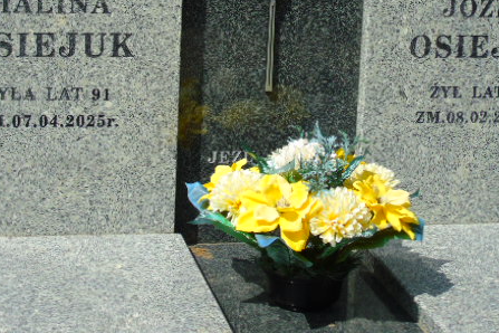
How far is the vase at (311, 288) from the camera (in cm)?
257.9
